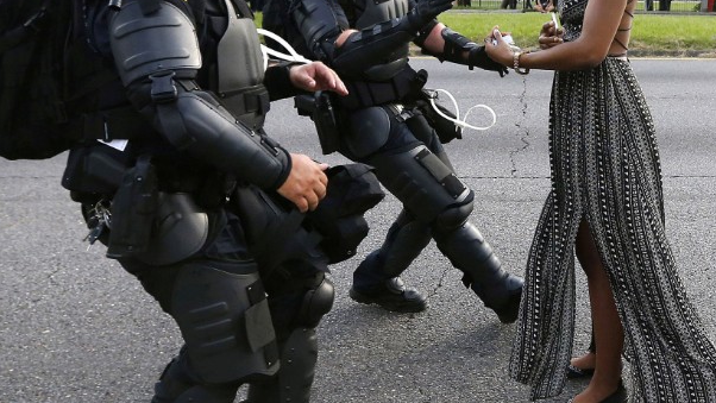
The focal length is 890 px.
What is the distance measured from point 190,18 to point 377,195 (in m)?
0.64

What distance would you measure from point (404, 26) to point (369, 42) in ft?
0.62

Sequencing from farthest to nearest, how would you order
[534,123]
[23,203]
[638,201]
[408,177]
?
1. [534,123]
2. [23,203]
3. [408,177]
4. [638,201]

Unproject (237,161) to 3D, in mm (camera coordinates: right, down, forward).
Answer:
(-278, -94, 2065)

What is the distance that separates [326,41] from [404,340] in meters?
1.25

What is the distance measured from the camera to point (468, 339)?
360cm

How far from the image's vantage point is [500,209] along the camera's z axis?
212 inches

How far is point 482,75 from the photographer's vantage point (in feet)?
38.8

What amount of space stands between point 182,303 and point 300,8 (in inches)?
56.3

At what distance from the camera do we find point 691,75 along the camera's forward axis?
1129 centimetres

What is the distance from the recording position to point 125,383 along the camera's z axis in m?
3.25

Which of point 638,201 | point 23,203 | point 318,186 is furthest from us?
point 23,203

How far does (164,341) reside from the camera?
359cm

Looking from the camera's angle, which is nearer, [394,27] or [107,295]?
[394,27]

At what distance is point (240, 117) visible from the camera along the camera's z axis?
7.64ft

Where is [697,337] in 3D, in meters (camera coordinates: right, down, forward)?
(1.03, 0.41, 2.68)

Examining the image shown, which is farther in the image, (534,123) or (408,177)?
(534,123)

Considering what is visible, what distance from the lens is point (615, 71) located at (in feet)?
8.71

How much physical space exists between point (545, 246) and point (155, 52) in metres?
1.38

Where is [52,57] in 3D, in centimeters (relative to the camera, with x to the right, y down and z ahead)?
(-79, -38, 234)

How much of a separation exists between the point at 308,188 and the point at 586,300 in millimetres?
2248

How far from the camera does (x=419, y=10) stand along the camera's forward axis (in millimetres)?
2756

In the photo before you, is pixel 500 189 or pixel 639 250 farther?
pixel 500 189
